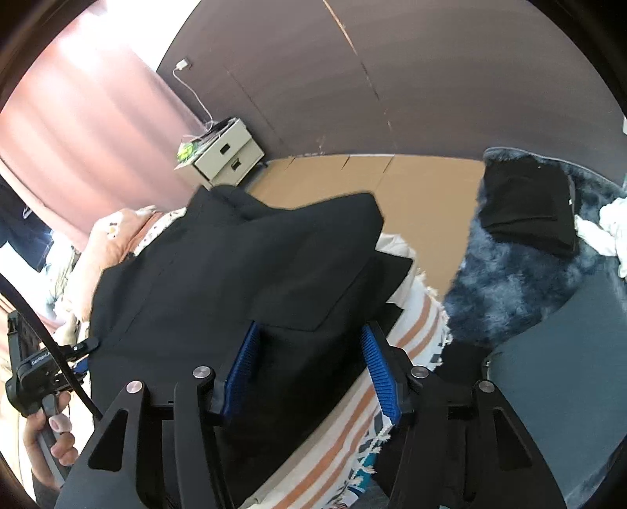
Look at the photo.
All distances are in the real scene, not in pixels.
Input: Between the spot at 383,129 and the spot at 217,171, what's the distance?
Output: Roughly 41.7 in
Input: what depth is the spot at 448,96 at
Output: Roughly 27.0 in
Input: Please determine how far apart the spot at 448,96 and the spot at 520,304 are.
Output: Roughly 30.7 in
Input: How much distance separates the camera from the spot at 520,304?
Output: Roughly 18.5 in
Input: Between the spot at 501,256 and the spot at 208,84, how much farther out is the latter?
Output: Roughly 27.0 in
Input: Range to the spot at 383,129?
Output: Roughly 40.4 in
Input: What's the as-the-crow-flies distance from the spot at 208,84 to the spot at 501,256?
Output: Roughly 72.6 in
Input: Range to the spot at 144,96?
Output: Roughly 48.5 in
